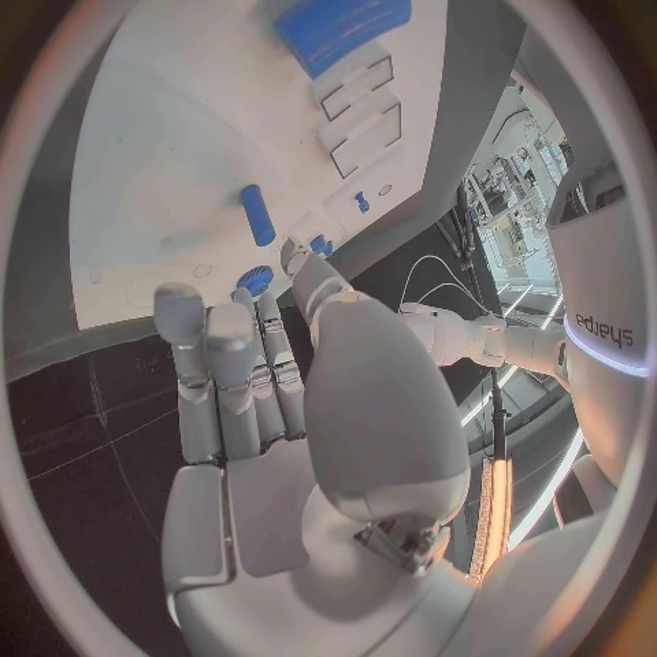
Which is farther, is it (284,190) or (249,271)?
(249,271)

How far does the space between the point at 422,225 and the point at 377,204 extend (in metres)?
0.379

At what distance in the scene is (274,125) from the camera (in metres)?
0.096

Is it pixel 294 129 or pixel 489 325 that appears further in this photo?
pixel 489 325

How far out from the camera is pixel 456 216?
1.992 ft

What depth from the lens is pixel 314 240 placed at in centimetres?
26.7

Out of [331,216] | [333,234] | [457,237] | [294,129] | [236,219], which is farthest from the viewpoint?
[457,237]

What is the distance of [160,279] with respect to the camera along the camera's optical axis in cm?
15.2

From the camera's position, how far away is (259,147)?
0.106 meters

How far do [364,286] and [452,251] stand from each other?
390 mm

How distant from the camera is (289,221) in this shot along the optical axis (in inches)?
8.11

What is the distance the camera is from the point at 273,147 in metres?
0.112

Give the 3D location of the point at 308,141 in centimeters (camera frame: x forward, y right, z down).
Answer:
(12.1, -1.1, -12.1)

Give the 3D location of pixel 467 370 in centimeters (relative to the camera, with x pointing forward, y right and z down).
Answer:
(89.6, 86.8, 20.3)

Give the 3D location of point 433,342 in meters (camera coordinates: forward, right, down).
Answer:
(0.330, 0.221, 0.024)

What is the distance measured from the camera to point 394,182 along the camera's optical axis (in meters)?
0.228

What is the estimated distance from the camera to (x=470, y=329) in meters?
0.378

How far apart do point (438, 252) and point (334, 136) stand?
71.0cm

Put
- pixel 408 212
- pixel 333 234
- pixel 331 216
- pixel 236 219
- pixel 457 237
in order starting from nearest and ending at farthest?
1. pixel 236 219
2. pixel 331 216
3. pixel 333 234
4. pixel 408 212
5. pixel 457 237

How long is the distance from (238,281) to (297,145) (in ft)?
0.630

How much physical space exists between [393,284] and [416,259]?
0.128 meters

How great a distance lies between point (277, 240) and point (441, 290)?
0.682 meters
